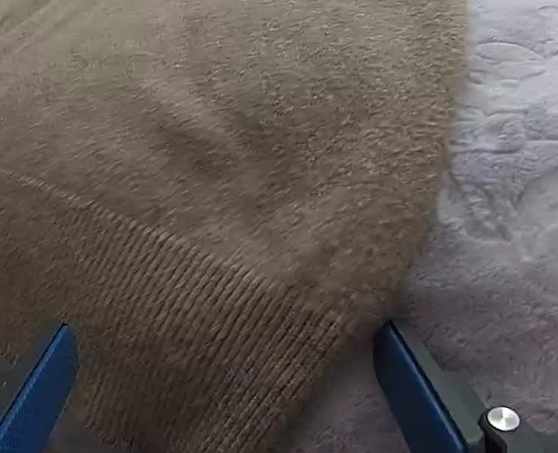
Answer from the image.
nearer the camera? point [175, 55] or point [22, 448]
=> Going with point [22, 448].
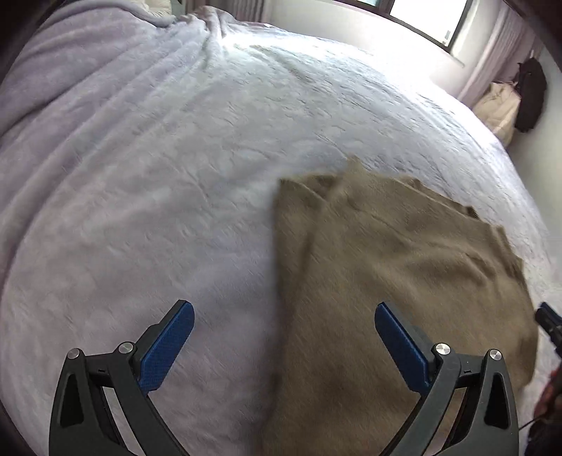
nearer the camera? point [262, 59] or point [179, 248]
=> Going with point [179, 248].
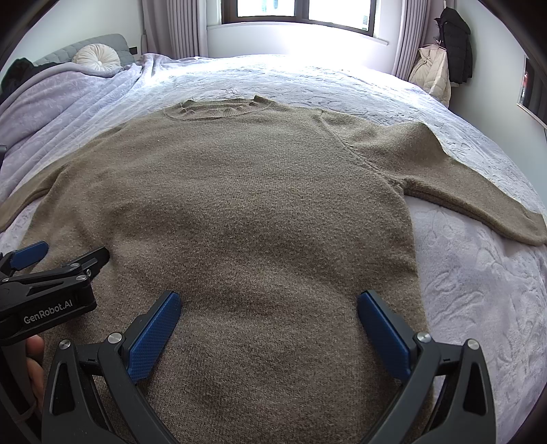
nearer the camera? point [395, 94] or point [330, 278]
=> Going with point [330, 278].
